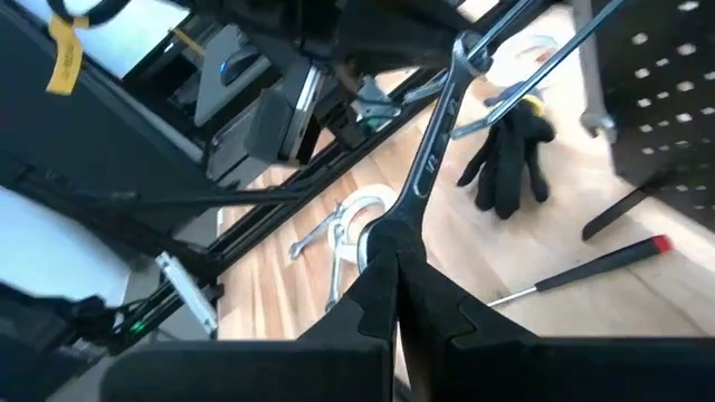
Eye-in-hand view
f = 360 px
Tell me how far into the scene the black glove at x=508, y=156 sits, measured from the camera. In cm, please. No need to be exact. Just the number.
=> 38
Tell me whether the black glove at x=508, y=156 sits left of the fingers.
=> No
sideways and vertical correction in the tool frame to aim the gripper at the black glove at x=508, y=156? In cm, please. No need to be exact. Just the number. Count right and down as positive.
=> 14, 4
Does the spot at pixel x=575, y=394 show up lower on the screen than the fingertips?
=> Yes
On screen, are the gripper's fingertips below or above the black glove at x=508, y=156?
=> Below
